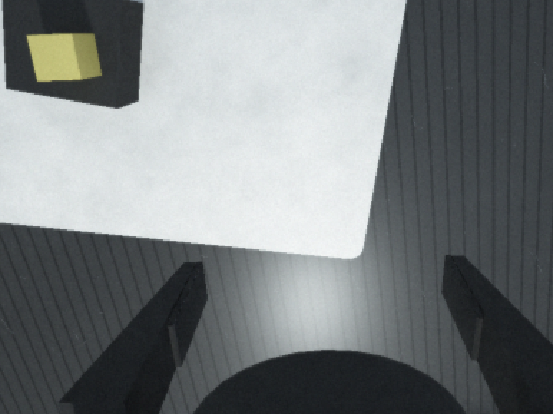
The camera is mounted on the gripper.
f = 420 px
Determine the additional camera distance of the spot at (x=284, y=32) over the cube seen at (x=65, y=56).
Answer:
0.044 metres.
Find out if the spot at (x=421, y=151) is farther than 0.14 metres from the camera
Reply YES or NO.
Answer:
YES.
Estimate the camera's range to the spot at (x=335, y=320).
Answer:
0.420 metres.
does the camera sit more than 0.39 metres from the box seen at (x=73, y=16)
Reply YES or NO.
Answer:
NO.
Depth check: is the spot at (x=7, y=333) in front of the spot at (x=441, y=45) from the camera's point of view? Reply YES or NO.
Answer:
NO.
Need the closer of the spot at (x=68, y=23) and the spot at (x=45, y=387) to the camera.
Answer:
The spot at (x=68, y=23).
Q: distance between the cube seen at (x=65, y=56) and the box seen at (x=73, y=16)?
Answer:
0.039 metres.
